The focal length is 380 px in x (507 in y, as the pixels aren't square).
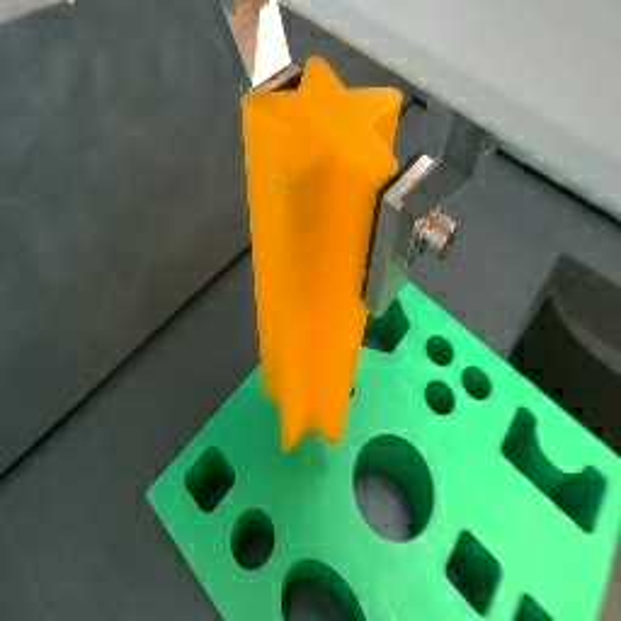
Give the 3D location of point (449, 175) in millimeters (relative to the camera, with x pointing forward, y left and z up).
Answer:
(101, -39, 28)

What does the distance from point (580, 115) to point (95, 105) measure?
1.120ft

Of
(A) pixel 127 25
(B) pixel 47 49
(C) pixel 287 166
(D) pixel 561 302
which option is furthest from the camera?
(D) pixel 561 302

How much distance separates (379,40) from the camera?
0.077 metres

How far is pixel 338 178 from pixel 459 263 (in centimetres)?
32.5

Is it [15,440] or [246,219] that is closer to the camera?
[15,440]

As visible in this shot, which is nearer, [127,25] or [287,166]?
[287,166]

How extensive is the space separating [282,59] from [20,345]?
26.5cm

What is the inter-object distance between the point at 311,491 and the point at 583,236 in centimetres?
39.7

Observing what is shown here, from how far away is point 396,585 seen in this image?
0.213 m

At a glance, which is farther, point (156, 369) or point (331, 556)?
point (156, 369)

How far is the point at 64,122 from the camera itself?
294 millimetres

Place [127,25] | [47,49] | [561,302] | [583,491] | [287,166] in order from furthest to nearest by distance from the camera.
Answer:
1. [561,302]
2. [127,25]
3. [47,49]
4. [583,491]
5. [287,166]

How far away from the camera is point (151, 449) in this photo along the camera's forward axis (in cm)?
29.6

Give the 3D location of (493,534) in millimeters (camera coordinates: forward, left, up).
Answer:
(227, -115, -100)

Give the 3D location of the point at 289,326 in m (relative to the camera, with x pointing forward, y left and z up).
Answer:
(0.147, 0.005, -0.004)

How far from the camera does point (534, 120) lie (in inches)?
2.60

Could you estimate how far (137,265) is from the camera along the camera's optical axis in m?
0.328

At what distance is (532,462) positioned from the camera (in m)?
0.264

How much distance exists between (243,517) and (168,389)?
125mm

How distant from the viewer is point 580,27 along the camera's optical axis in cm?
5.8

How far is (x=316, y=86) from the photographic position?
128 millimetres

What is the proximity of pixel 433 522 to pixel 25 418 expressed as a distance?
0.294 metres
